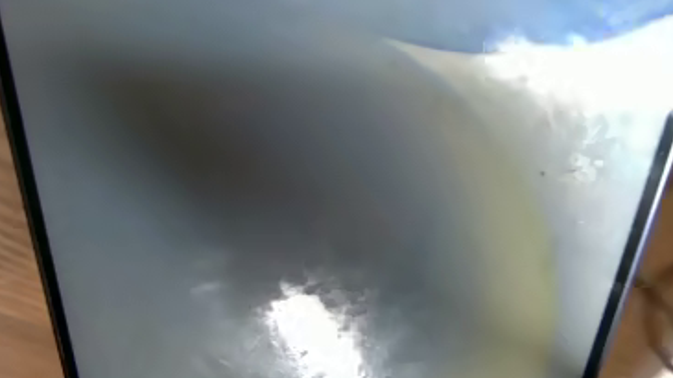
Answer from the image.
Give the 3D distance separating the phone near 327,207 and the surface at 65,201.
3.0 centimetres

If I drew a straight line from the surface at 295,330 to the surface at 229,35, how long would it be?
3.9 centimetres

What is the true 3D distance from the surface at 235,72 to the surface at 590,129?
4.0 centimetres

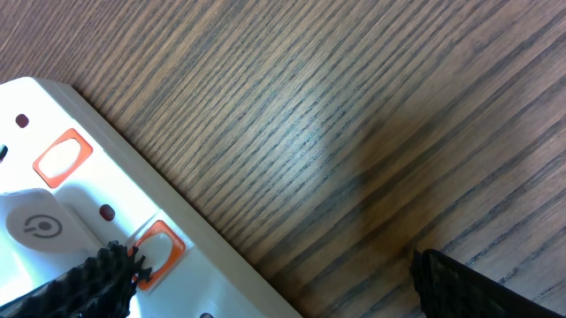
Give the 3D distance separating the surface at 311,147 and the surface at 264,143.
1.9 centimetres

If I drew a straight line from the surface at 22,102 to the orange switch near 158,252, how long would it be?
8.8 centimetres

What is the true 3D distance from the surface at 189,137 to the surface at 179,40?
4.3 centimetres

